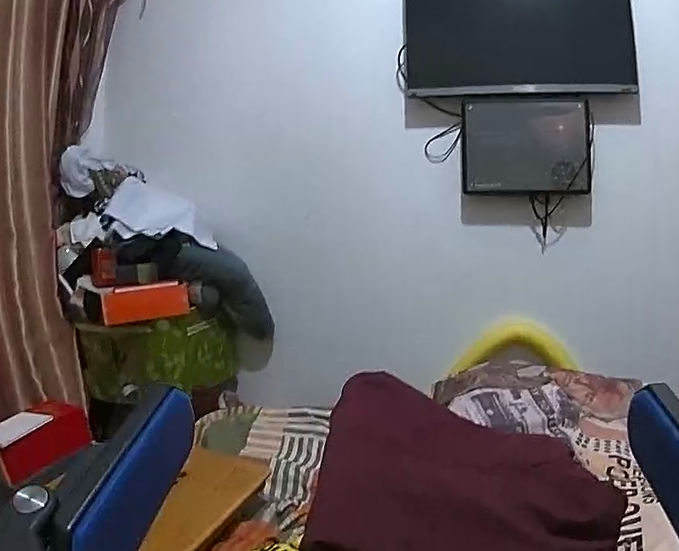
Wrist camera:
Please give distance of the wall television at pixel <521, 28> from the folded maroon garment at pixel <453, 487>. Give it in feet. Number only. 4.6
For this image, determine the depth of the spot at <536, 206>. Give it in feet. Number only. 5.0
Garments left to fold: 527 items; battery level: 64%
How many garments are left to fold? There are 527 items left to fold.
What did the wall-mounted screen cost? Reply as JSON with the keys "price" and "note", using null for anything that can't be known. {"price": null, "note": "The price can't be told from the photo."}
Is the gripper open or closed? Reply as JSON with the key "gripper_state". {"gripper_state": "open"}
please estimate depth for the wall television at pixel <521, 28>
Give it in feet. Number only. 4.5
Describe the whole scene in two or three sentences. A maroon cloth lies on a bed covered with patterned bedding, in a room with a pale wall. A dark screen is mounted on the wall with a smaller dark panel and cables beneath it, and a striped brown curtain hangs on the left. Beside the curtain is a messy pile of clothes and boxes, including an orange one.
